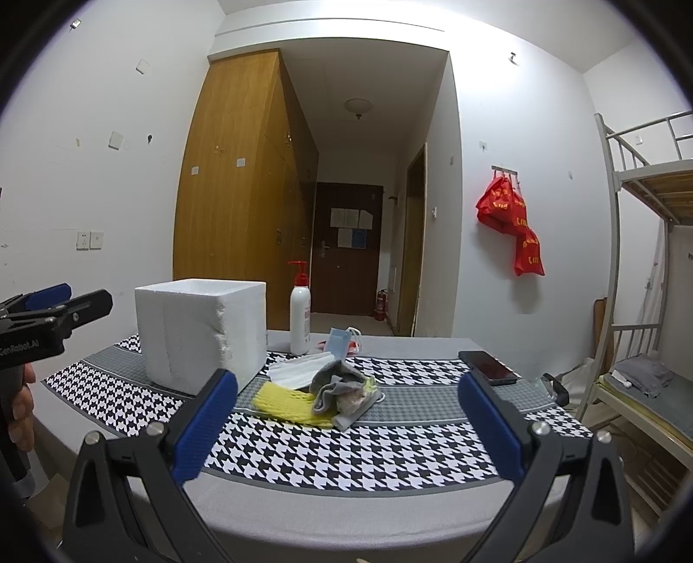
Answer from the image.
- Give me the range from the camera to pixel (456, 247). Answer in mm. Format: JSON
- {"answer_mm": 1460}
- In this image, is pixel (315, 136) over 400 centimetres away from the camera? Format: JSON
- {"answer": false}
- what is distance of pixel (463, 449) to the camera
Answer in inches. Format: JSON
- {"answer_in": 10.2}
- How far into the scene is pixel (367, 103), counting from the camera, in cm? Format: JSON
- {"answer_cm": 215.5}
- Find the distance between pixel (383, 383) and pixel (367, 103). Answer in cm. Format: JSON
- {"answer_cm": 269.2}
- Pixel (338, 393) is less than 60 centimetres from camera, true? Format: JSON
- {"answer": true}
